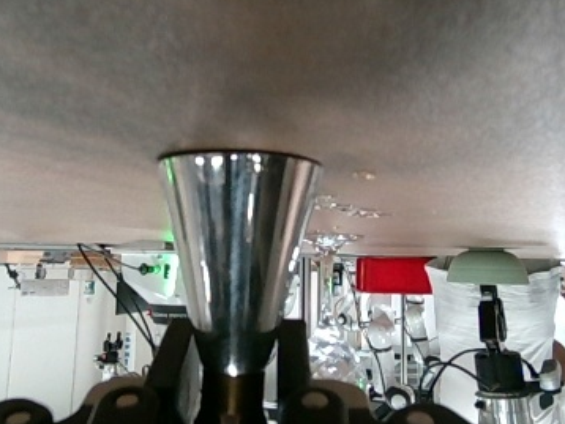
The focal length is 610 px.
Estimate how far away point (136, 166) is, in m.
0.155
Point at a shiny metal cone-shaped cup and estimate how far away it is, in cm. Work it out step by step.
Position in the image: (242, 204)
Edges: (240, 152), (240, 374)
Span in pixels = 374 - 152 = 222 px
True span ≈ 4.9 cm
Distance from the camera = focal length * true span / span in pixels = 610 * 4.9 / 222 = 13.5 cm
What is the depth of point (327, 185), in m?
0.180
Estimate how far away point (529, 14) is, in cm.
6.3
